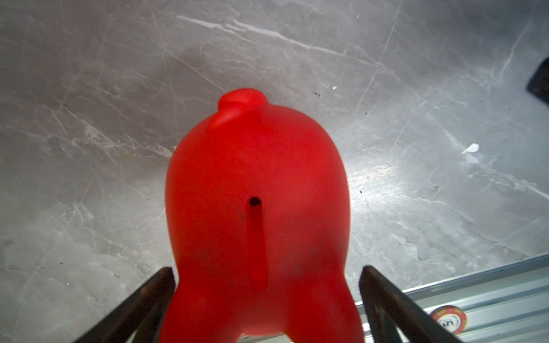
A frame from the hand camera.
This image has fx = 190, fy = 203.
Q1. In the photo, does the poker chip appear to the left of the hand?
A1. nope

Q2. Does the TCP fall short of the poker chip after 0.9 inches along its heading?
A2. yep

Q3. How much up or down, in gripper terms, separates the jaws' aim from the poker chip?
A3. 5.4 inches down

